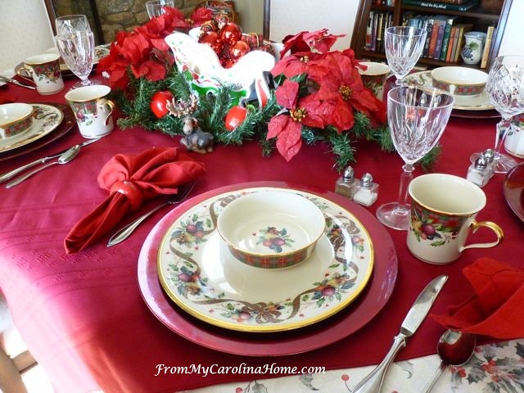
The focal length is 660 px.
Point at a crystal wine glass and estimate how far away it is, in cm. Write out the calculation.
Pixel: (413, 138)
Endpoints: (391, 227), (424, 88)
Size in pixels = sqrt((424 - 391)^2 + (227 - 88)^2) = 143 px
Physical size: about 20.3 cm
Depth = focal length * physical size / size in pixels = 660 * 20.3 / 143 = 93.7 cm
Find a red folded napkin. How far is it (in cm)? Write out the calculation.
Pixel: (133, 190)
Endpoints: (64, 241), (182, 152)
Size in pixels = sqrt((182 - 64)^2 + (241 - 152)^2) = 148 px
Physical size: about 22.3 cm
Depth = focal length * physical size / size in pixels = 660 * 22.3 / 148 = 99.4 cm
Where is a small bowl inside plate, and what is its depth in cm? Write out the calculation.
Pixel: (271, 228)
Endpoints: (217, 228), (323, 228)
Size in pixels = 323 - 217 = 106 px
Physical size: about 14.3 cm
Depth = focal length * physical size / size in pixels = 660 * 14.3 / 106 = 89.0 cm
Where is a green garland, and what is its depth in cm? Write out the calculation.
Pixel: (249, 125)
Endpoints: (111, 93), (435, 155)
Size in pixels = sqrt((435 - 111)^2 + (155 - 93)^2) = 330 px
Physical size: about 58.9 cm
Depth = focal length * physical size / size in pixels = 660 * 58.9 / 330 = 117.8 cm
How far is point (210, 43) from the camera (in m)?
1.187
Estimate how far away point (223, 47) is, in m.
1.215
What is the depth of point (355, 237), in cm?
87.2
